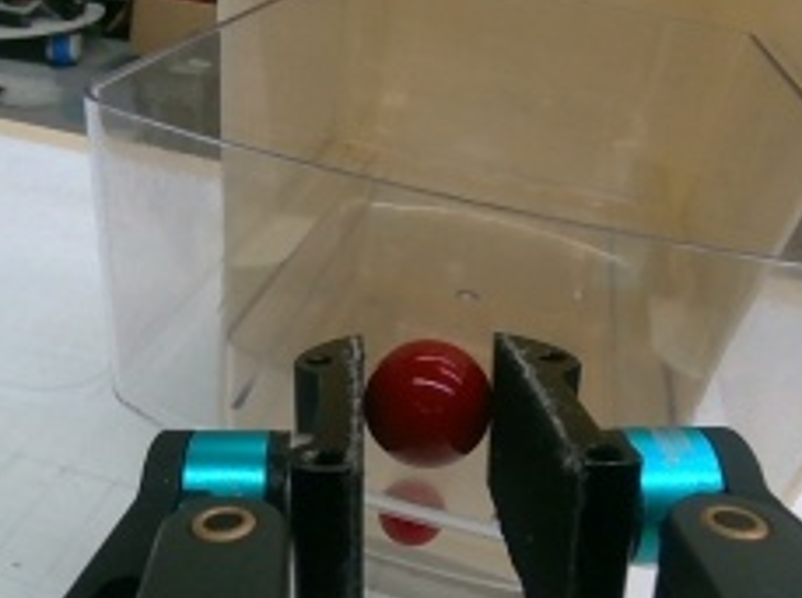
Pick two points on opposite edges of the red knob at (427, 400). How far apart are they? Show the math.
True size ≈ 1.9 cm
Edges: (427, 340), (427, 466)
Size in pixels = 466 − 340 = 126 px
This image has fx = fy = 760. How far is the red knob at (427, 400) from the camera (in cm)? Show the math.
Depth = focal length × true size ÷ size in pixels = 760 × 1.9 ÷ 126 = 11.5 cm
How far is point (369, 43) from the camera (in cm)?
29.6
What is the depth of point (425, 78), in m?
0.304
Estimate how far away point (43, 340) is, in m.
0.331
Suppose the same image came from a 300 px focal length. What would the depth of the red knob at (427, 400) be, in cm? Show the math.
Depth = focal length × true size ÷ size in pixels = 300 × 1.9 ÷ 126 = 4.5 cm
